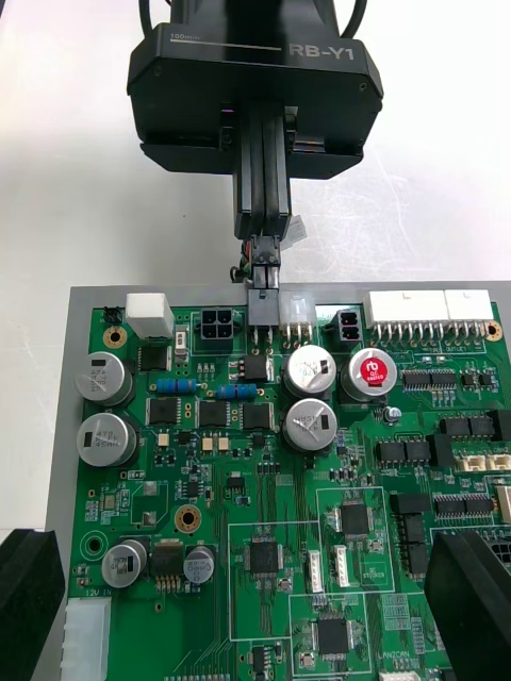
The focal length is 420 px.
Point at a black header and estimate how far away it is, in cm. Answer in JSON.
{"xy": [262, 311], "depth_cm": 17.6}
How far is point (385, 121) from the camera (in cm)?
45.4
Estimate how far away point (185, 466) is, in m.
0.162
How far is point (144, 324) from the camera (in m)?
0.170
